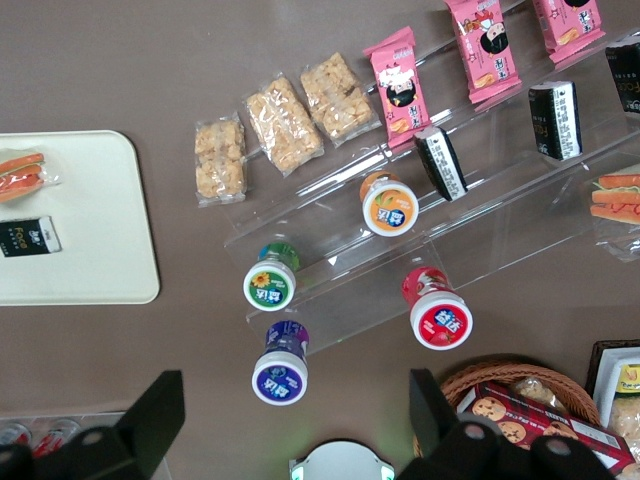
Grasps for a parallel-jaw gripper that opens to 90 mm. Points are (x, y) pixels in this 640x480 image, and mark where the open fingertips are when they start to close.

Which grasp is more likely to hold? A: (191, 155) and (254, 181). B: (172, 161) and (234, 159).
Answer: A

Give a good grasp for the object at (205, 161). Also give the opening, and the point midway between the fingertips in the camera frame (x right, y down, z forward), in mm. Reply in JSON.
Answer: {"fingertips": [[191, 162], [254, 158]], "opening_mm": 86, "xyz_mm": [-137, -108, 519]}

